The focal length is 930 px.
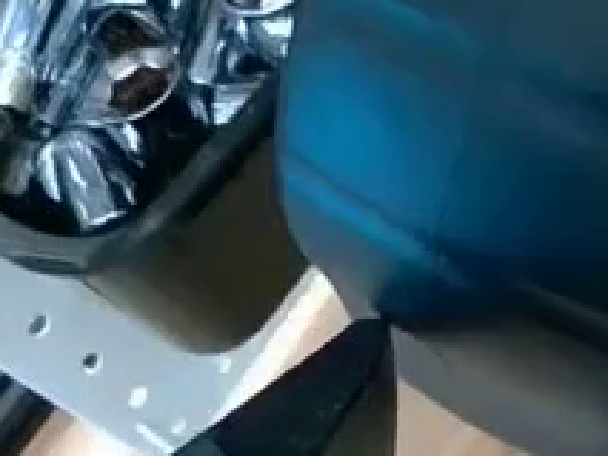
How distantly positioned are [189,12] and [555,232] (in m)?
0.116

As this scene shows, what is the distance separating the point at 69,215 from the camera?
17.0 cm

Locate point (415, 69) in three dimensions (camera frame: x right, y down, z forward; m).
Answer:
(0.010, -0.014, 0.083)

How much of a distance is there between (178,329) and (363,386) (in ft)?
0.222

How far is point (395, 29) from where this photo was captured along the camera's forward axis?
84 millimetres

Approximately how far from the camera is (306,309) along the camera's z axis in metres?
0.365

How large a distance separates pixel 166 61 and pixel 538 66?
0.328ft

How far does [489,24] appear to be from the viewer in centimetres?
8.0

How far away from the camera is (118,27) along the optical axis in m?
0.174

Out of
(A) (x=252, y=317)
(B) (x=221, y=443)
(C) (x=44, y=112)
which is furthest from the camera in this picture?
(C) (x=44, y=112)

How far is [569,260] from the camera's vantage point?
7.9cm

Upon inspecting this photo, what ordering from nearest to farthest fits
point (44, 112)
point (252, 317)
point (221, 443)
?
1. point (221, 443)
2. point (252, 317)
3. point (44, 112)

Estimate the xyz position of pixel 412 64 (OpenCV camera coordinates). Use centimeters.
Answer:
(1.0, -1.5, 8.3)

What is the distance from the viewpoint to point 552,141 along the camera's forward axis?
78 mm

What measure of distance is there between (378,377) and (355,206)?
0.67 inches

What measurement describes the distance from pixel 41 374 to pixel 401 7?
227 mm

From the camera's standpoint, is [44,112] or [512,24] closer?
[512,24]

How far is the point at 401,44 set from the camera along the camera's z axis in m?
0.084

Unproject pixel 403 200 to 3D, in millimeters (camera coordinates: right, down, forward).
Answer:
(10, -3, 87)

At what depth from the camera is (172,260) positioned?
0.434 feet

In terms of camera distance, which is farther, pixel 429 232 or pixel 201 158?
pixel 201 158

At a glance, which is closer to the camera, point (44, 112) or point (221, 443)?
point (221, 443)

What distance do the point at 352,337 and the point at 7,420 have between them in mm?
310
